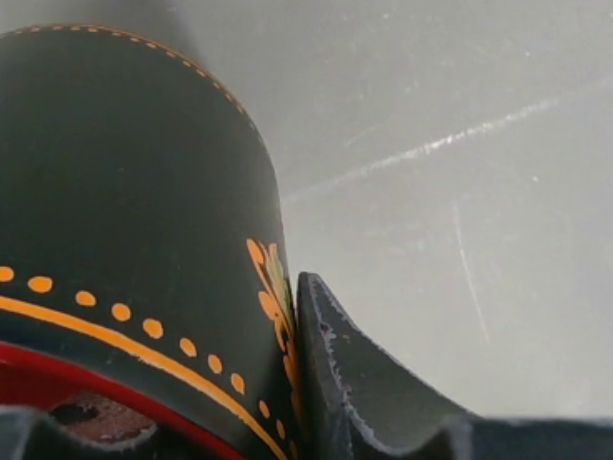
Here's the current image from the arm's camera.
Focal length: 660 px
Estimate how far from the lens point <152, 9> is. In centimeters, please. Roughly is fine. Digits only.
21
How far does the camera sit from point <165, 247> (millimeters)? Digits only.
89
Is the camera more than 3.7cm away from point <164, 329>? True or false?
true
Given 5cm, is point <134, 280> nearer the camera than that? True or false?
false
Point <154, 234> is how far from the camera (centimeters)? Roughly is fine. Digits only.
9
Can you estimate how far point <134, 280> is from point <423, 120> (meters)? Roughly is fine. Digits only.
0.16
